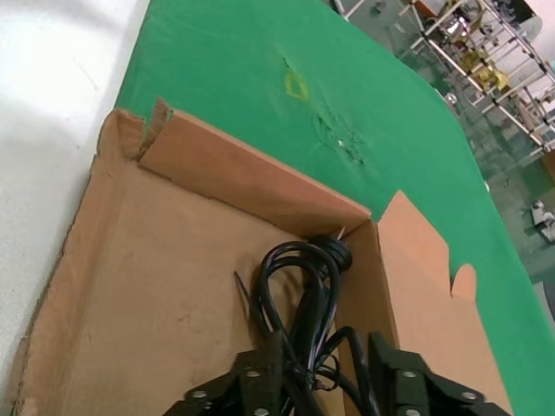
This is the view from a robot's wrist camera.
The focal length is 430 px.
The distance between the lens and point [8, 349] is 19.8 centimeters.
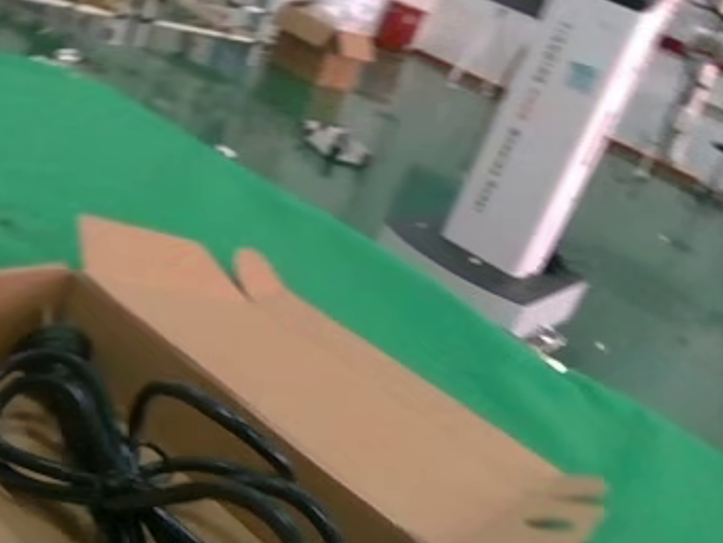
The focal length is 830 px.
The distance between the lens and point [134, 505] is 31.6 centimeters.
